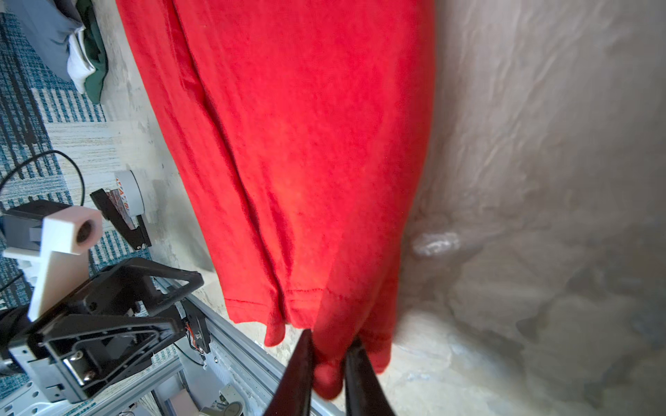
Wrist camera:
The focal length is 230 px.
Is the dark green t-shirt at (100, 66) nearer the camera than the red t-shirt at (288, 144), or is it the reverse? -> The red t-shirt
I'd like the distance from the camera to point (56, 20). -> Roughly 32.1 centimetres
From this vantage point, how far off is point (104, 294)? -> Roughly 23.2 centimetres
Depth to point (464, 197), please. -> Roughly 7.7 centimetres
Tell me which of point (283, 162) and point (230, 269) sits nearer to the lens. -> Point (283, 162)
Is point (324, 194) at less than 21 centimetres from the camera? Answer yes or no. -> Yes
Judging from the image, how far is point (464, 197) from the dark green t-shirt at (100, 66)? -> Roughly 54.7 centimetres
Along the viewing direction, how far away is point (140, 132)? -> Roughly 35.2 centimetres
